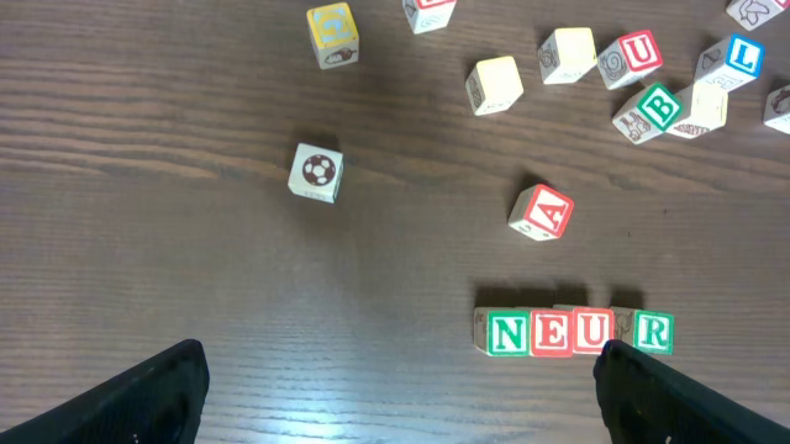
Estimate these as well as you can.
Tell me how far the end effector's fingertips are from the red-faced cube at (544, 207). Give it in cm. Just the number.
21.6
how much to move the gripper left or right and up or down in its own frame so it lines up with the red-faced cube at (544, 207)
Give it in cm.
10.3 to the right, 4.2 down
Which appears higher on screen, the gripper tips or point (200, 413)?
the gripper tips
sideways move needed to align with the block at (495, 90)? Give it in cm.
7.0 to the right
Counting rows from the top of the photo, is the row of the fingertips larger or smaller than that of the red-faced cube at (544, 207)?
larger
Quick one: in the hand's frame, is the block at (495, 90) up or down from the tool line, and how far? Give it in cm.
3.1 up
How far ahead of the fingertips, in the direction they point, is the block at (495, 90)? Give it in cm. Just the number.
22.8
